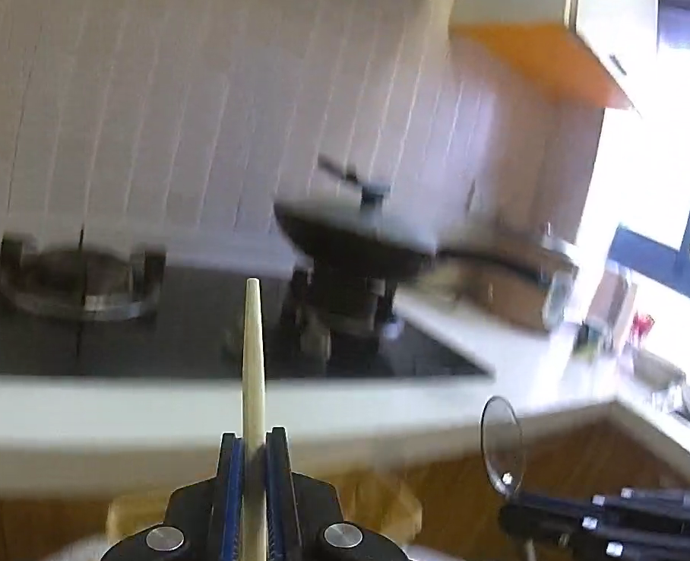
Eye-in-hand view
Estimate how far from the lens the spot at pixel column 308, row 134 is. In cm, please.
The spot at pixel column 308, row 134 sits about 94.9 cm away.

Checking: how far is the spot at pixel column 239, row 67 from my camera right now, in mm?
822 mm, roughly.

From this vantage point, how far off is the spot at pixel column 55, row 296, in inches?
I'd estimate 18.7 in.

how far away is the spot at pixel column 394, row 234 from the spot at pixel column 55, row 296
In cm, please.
About 45.6 cm.

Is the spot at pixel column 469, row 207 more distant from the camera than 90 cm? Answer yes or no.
yes

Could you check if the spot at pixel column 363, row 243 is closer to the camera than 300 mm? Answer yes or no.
no

